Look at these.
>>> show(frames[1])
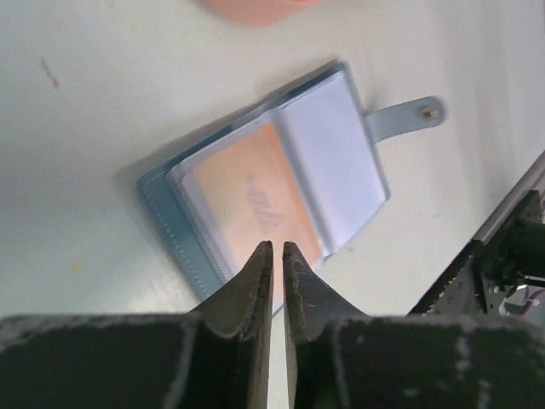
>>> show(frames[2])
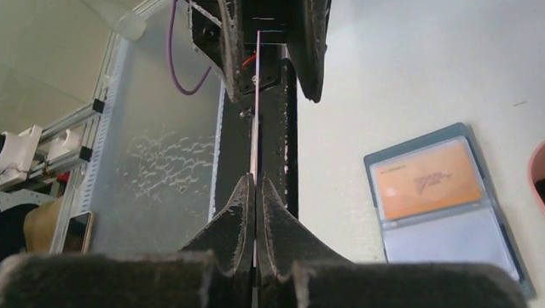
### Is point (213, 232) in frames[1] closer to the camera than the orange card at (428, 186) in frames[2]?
yes

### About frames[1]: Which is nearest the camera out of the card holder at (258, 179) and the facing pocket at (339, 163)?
card holder

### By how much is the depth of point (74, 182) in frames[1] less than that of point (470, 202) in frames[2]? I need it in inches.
7.0

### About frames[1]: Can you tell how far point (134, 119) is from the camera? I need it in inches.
6.2

